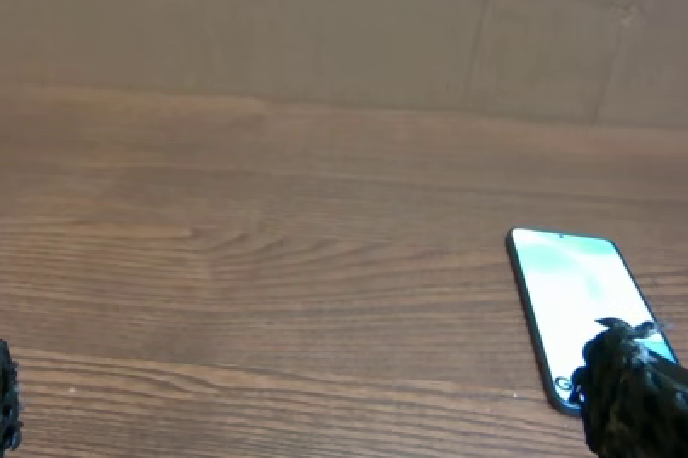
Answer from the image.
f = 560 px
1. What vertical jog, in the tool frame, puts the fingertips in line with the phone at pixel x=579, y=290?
Down: 0.153 m
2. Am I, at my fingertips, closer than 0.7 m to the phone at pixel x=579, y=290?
Yep
